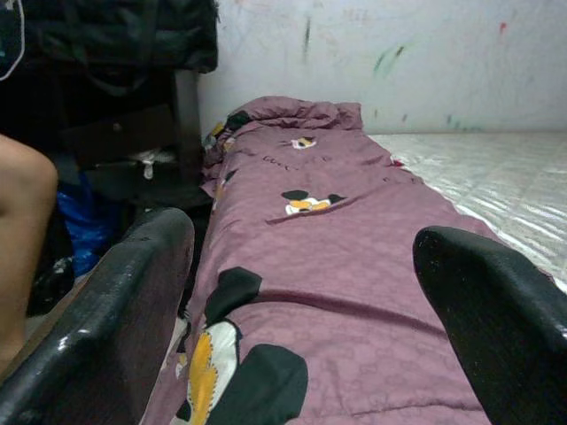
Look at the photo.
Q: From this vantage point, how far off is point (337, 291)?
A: approx. 0.414 m
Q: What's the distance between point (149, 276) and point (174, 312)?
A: approx. 0.025 m
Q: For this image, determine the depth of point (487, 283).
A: approx. 0.070 m
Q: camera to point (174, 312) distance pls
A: approx. 0.089 m
